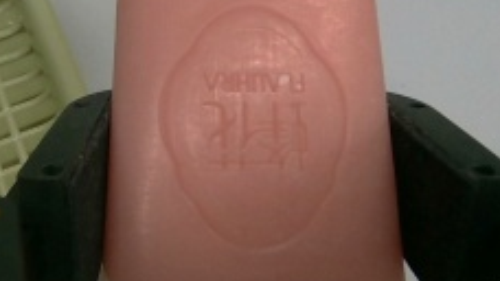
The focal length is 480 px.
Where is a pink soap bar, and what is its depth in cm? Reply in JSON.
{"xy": [253, 266], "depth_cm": 6.9}
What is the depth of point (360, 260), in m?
0.07
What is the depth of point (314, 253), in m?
0.07
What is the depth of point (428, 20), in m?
0.21
